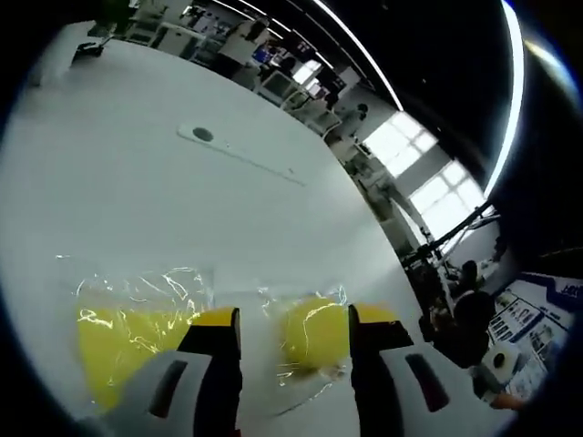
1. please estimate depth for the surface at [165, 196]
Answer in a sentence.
It's 17.6 cm away.
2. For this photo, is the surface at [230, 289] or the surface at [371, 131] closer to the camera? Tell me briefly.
The surface at [230, 289].
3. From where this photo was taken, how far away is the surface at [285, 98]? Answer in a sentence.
I'd say 223.9 cm.
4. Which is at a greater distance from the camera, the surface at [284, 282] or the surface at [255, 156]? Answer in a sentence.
I think the surface at [255, 156].
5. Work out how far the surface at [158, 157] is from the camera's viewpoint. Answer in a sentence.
The depth is 19.5 cm.
